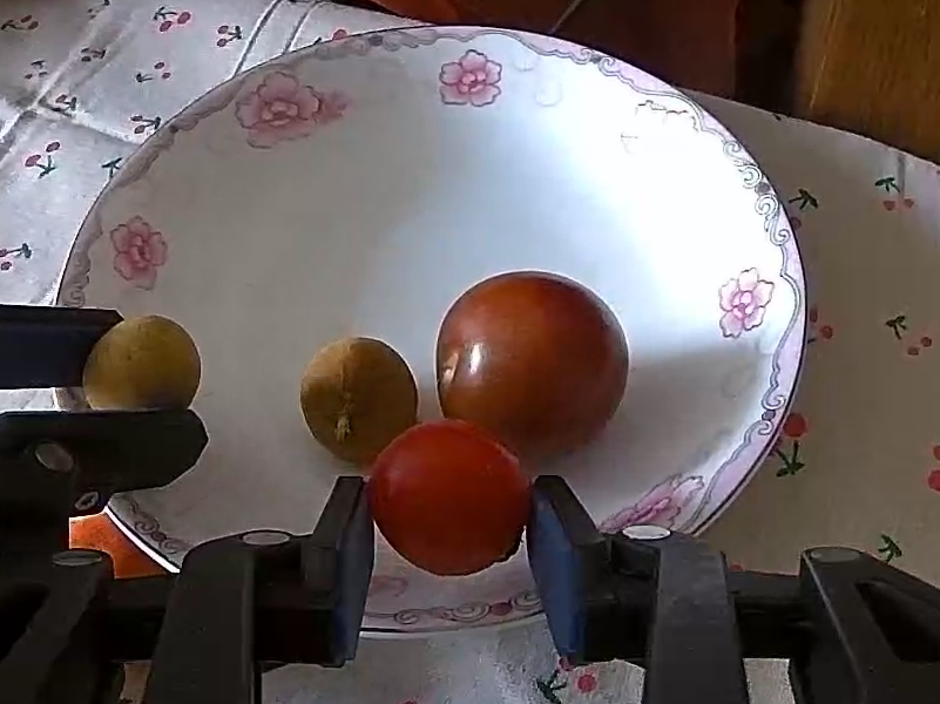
Input: How much jaw opening does the cherry tomato require? No need to be exact.
Output: 3 centimeters.
Input: Camera-to-cherry tomato range? No need to be exact.
Output: 14 centimeters.
